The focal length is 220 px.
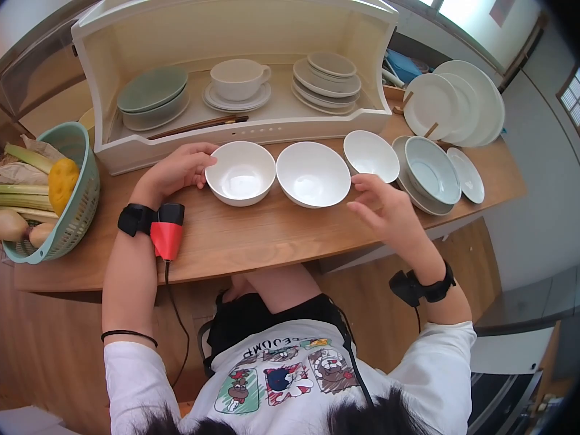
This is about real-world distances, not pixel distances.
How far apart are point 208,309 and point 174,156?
3.035ft

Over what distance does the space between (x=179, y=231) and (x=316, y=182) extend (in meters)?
0.22

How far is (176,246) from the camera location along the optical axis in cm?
27.8

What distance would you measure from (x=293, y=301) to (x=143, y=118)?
534 mm

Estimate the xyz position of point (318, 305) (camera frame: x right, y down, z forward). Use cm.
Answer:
(12.7, 38.1, 91.9)

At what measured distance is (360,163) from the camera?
39.7cm

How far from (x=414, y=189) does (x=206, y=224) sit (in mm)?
394

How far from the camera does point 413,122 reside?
498 millimetres

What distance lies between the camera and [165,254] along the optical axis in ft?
0.84

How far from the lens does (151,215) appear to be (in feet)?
0.85

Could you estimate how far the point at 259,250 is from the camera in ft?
1.05

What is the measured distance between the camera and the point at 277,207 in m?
0.35

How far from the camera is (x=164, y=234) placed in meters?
0.26

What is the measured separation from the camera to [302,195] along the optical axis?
35.6 cm

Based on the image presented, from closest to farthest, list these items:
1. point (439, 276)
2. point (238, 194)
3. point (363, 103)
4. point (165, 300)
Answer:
point (439, 276)
point (238, 194)
point (363, 103)
point (165, 300)

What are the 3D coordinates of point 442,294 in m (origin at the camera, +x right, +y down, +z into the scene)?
(0.218, 0.106, 0.248)

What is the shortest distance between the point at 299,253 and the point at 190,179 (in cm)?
20.6

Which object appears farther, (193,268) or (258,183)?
(258,183)

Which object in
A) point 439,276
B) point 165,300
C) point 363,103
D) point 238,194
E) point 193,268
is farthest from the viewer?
point 165,300

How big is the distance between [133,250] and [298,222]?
242 mm

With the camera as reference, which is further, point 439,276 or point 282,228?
point 282,228

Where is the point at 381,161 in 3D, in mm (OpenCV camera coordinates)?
(172, -104, 383)

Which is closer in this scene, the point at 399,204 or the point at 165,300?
the point at 399,204
